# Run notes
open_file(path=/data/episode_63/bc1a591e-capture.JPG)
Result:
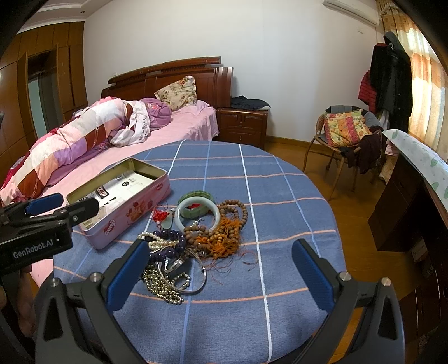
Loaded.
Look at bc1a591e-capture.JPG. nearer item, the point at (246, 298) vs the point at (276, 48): point at (246, 298)
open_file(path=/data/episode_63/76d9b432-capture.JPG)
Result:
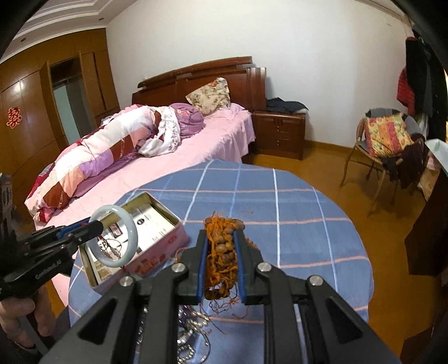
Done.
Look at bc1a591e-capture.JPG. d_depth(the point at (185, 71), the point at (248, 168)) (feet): 4
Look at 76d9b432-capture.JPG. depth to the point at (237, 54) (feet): 5
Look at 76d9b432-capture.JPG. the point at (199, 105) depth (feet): 5
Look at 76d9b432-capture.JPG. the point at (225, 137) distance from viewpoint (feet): 4
